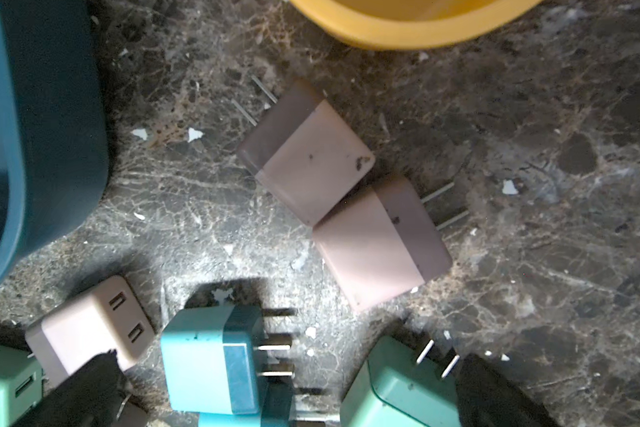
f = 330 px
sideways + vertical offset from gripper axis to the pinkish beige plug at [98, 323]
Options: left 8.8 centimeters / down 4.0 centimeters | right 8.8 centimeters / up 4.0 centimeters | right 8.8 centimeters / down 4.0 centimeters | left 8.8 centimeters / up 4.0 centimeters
left 8.8 centimeters / down 4.0 centimeters

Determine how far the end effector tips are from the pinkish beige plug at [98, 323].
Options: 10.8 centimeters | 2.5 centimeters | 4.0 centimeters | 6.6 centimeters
10.8 centimeters

